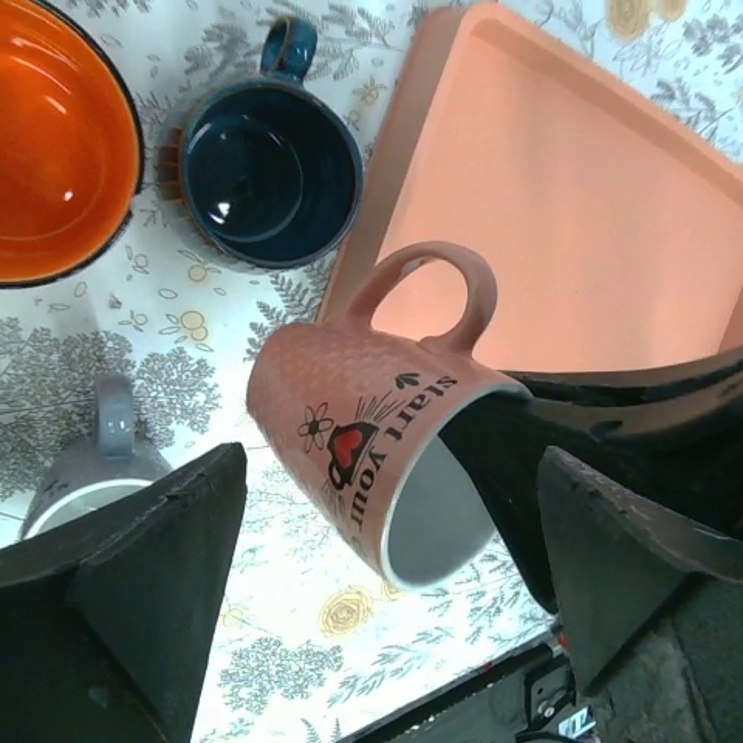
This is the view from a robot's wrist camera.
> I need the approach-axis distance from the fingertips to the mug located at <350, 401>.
About 2.2 cm
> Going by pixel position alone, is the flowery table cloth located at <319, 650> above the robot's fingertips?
No
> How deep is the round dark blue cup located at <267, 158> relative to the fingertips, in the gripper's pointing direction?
About 19.3 cm
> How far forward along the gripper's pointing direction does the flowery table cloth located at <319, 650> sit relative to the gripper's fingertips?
About 3.9 cm
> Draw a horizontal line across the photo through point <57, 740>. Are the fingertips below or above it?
Above
